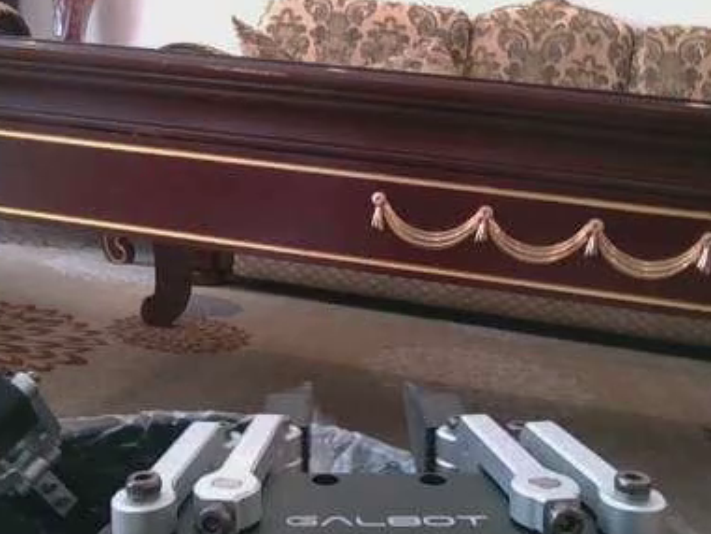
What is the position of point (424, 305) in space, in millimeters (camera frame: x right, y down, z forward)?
(185, 103, 1997)

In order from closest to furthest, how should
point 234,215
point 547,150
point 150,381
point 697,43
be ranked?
1. point 547,150
2. point 234,215
3. point 150,381
4. point 697,43

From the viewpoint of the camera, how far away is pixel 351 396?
50.73 inches

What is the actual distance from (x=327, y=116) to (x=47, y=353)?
81.8cm

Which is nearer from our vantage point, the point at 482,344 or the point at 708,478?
the point at 708,478

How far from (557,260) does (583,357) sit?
1.086m

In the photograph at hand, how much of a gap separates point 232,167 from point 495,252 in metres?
0.295

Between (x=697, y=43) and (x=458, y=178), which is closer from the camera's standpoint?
(x=458, y=178)

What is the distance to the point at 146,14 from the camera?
9.535 ft

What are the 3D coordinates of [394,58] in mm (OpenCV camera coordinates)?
(127, -685, 2389)

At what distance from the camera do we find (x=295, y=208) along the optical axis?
2.585 ft

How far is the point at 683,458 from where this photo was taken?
1189 mm

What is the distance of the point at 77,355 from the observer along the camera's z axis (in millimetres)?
1319

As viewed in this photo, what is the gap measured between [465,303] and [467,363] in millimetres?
356

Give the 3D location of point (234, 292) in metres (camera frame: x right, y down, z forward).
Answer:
(-0.334, 0.068, 1.998)

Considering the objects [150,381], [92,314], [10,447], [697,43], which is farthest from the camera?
[697,43]

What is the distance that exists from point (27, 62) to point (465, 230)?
20.21 inches

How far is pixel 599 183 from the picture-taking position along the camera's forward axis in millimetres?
732

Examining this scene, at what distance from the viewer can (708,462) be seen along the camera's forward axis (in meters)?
1.184

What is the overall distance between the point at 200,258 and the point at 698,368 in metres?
1.293

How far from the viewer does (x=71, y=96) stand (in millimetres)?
799

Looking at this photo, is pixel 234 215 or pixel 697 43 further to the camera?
pixel 697 43

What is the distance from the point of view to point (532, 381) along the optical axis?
59.71 inches
